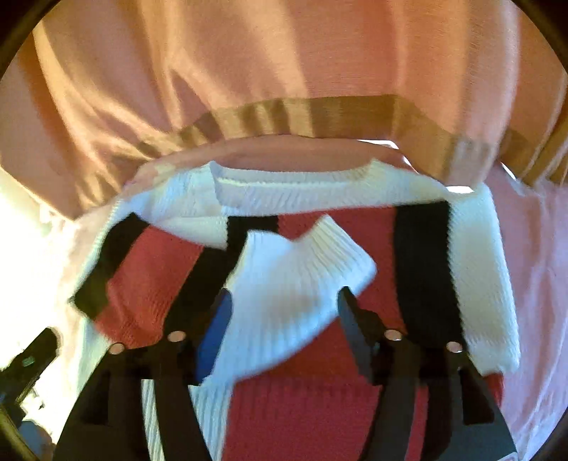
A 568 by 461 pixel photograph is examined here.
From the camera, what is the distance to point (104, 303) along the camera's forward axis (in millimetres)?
165

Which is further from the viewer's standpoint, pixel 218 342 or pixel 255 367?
pixel 255 367

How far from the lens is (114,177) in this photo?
0.304 meters

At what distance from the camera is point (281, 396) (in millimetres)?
116

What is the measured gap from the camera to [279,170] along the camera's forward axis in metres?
0.257

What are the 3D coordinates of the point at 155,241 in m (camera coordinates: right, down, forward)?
(-0.127, 0.002, 0.194)

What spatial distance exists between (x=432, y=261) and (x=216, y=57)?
295 millimetres

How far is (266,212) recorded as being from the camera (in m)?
0.216

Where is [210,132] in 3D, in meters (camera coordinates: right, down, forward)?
(-0.107, -0.157, 0.284)

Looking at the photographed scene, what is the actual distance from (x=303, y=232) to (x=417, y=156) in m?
0.191

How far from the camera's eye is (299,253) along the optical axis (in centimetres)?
16.9

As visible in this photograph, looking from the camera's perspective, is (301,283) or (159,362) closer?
(159,362)

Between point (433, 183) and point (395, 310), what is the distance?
0.149 meters

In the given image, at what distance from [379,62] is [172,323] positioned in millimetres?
325

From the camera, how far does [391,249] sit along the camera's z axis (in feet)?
0.542

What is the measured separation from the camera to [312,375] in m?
0.122
